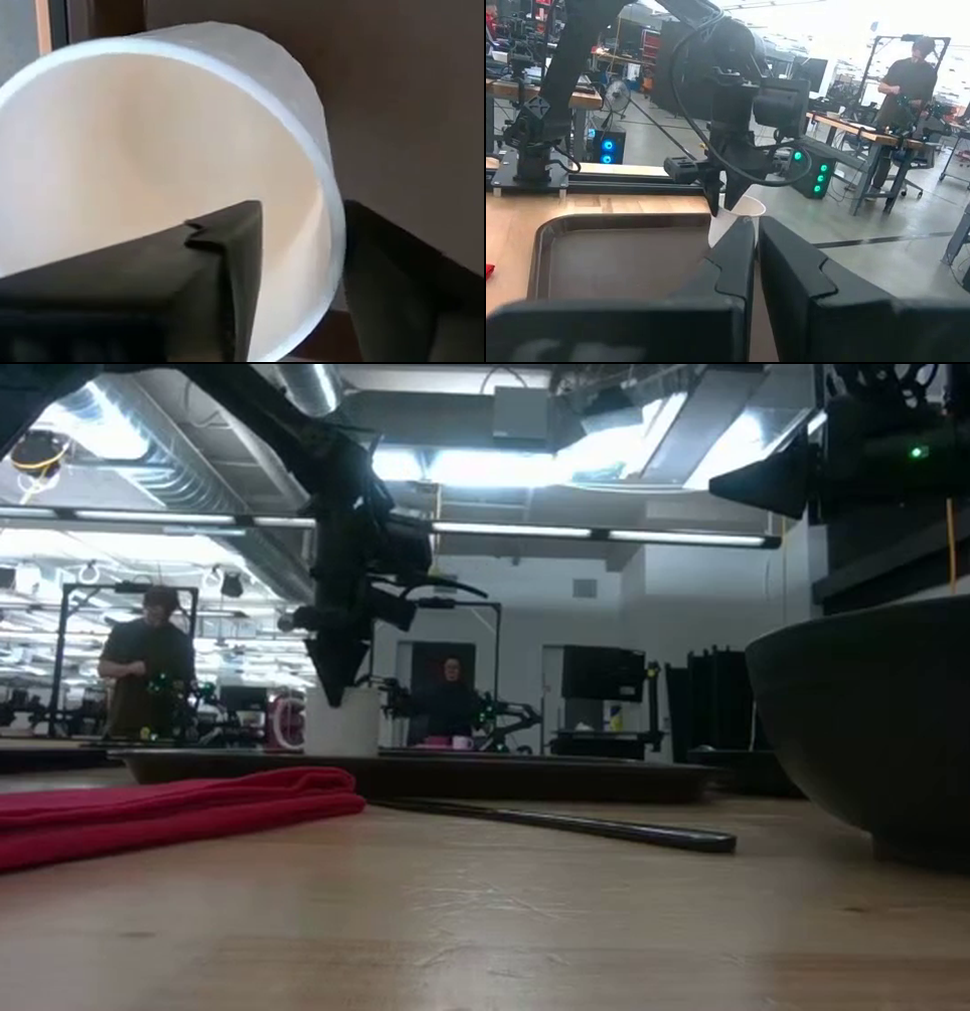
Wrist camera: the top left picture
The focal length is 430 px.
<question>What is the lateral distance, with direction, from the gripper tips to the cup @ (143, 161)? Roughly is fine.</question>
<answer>Left by 5 centimeters.</answer>
